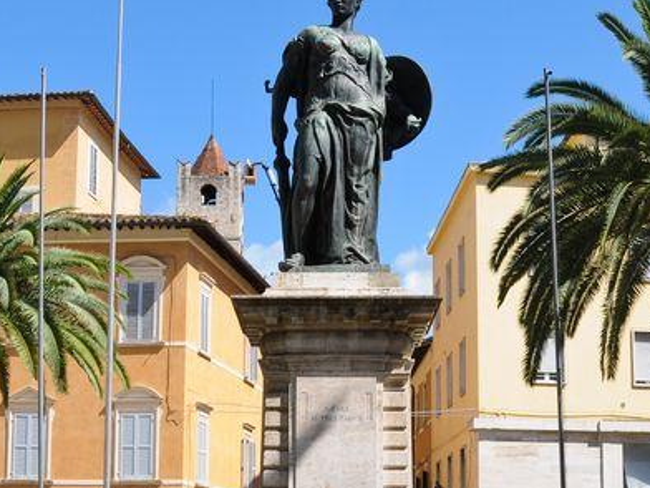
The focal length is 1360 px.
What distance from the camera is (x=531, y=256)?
26.5m

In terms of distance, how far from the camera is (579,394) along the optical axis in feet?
136

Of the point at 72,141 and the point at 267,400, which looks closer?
the point at 267,400

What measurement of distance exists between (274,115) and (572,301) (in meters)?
12.2

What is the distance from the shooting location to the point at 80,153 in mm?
45898

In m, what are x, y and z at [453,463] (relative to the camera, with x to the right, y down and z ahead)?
(4.33, 7.40, 45.36)

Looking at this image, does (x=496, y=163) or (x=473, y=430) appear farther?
(x=473, y=430)

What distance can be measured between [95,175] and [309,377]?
34.3 meters

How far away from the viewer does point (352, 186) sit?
15.4m

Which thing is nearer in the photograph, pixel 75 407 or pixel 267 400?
pixel 267 400

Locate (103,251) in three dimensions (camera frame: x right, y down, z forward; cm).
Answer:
(-704, 25, 4334)

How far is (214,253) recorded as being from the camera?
151ft

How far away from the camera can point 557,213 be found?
2636 centimetres

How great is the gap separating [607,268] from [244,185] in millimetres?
40465

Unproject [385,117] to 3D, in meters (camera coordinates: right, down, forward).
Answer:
(0.71, -1.47, 16.06)

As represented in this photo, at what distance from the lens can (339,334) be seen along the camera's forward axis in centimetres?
1429

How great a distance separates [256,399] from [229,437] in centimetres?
423

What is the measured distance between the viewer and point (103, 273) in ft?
102

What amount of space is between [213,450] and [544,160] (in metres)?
21.3

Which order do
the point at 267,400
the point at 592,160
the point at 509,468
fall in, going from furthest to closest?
the point at 509,468, the point at 592,160, the point at 267,400

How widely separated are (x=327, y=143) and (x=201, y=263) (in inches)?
1166

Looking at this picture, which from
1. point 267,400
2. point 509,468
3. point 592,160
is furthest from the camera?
point 509,468

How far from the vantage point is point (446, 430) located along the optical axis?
4663cm
